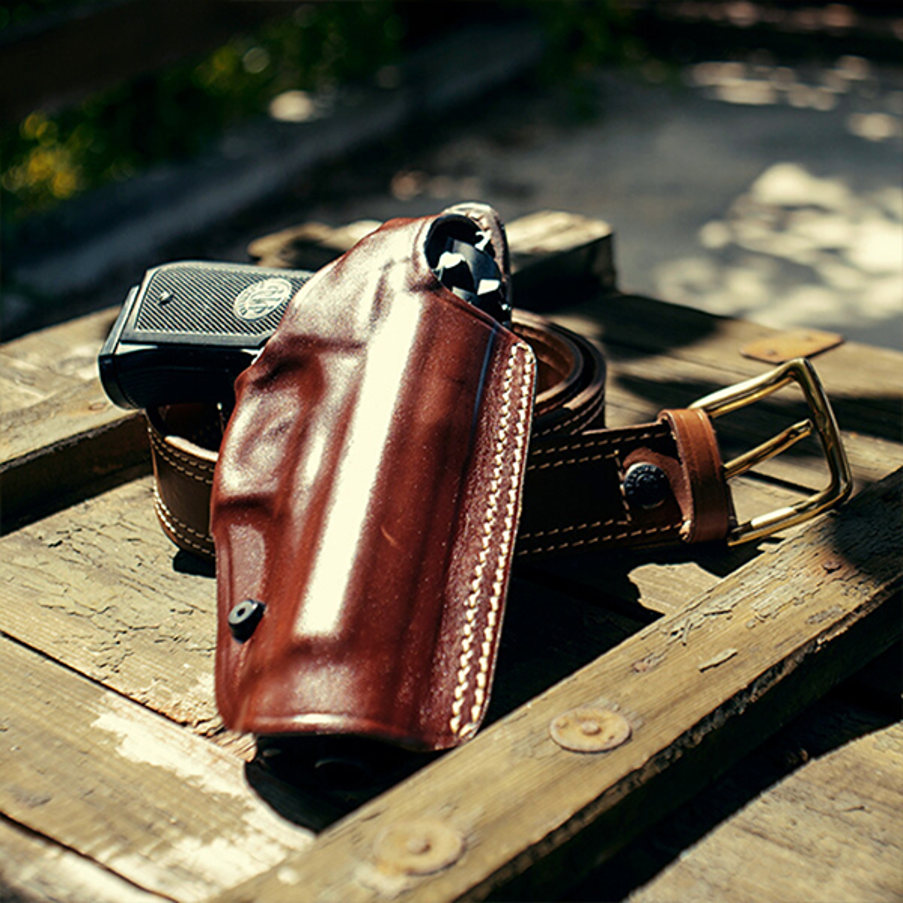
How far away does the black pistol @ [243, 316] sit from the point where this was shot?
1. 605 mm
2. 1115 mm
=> 1.
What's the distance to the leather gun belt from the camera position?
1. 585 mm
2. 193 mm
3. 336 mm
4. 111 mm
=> 1.
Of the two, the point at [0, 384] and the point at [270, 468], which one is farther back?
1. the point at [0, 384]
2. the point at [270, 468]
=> 1.
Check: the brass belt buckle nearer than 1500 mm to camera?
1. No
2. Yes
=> 2.
